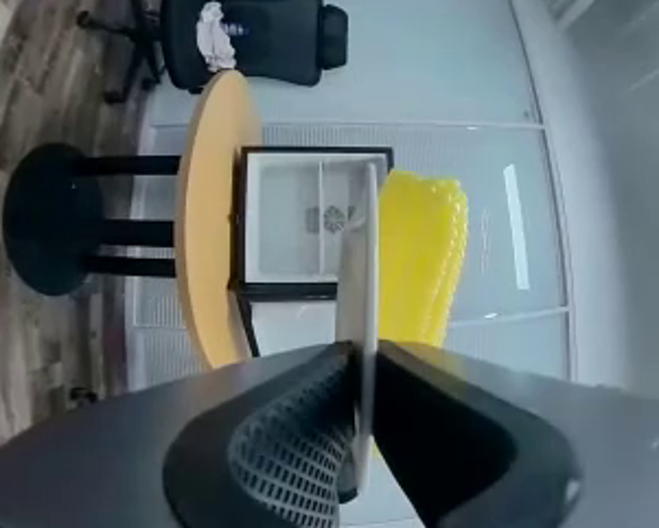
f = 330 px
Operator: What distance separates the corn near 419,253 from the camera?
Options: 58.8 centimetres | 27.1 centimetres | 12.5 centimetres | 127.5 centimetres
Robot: 12.5 centimetres
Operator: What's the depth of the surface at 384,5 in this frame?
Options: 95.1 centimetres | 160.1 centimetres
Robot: 160.1 centimetres
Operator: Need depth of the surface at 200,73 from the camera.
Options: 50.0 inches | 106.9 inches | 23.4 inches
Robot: 50.0 inches
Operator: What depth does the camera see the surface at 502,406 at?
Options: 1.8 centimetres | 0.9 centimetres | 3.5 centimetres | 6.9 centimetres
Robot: 6.9 centimetres
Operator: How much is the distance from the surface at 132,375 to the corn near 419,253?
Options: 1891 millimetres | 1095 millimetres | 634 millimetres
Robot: 1891 millimetres
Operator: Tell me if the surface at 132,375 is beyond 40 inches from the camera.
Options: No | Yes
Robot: Yes
